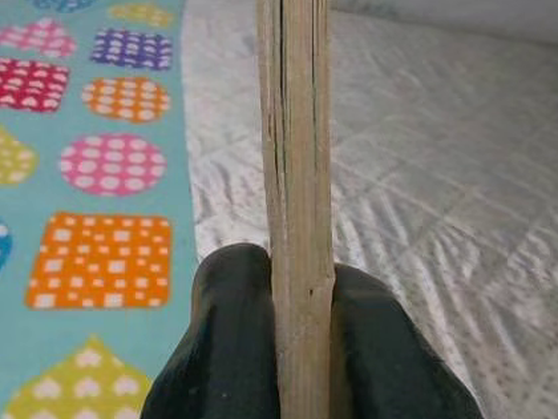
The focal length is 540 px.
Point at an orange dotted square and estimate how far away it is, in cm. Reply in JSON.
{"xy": [100, 261], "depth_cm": 54.6}
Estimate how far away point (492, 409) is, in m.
0.49
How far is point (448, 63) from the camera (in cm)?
115.3
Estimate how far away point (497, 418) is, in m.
0.48
